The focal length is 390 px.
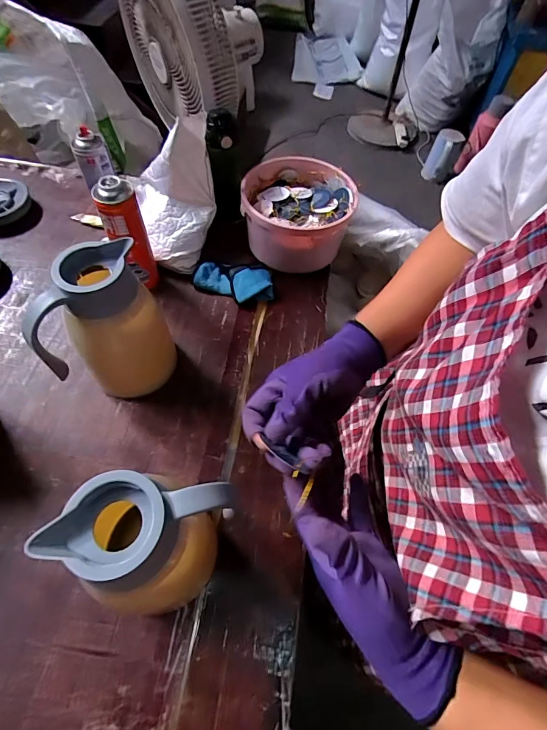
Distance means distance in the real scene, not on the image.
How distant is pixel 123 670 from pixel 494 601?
1.448 ft

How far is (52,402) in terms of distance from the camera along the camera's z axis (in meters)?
0.638

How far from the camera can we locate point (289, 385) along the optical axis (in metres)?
0.361

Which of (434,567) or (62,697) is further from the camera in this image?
(62,697)

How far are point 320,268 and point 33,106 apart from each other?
1627mm

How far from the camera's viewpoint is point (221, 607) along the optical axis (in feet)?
1.649

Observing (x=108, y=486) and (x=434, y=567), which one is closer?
(x=434, y=567)

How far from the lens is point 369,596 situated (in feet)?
0.939

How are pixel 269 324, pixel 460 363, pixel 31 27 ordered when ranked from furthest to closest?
1. pixel 31 27
2. pixel 269 324
3. pixel 460 363

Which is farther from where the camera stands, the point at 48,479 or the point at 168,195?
the point at 168,195

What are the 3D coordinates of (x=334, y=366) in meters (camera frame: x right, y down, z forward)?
(0.057, 0.001, 0.359)

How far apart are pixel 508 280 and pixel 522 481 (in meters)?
0.126

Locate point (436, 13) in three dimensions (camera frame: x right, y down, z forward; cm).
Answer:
(90.5, -195.6, 207.4)

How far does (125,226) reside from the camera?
636 millimetres

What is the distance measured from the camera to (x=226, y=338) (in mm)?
717

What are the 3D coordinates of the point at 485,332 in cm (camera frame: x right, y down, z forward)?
(12.3, -1.9, 22.5)

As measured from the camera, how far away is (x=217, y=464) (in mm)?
596

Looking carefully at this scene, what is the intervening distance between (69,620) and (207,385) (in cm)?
35.8

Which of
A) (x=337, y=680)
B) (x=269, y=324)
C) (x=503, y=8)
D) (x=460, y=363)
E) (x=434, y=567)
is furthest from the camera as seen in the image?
(x=503, y=8)

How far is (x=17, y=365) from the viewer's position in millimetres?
669

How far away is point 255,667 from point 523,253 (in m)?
0.522

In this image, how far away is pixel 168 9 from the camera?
2.394 feet

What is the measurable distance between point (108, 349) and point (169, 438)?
16.9 cm
